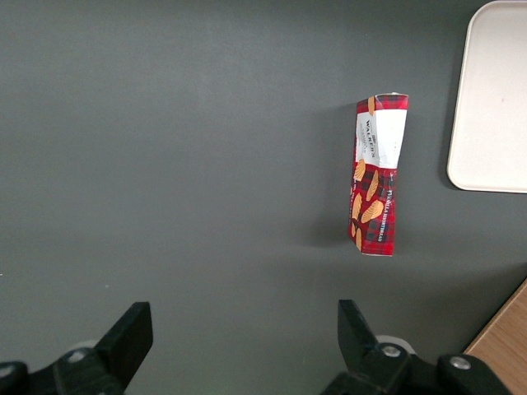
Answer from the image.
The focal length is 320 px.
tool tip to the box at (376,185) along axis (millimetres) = 271
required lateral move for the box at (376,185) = right
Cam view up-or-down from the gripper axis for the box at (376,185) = up
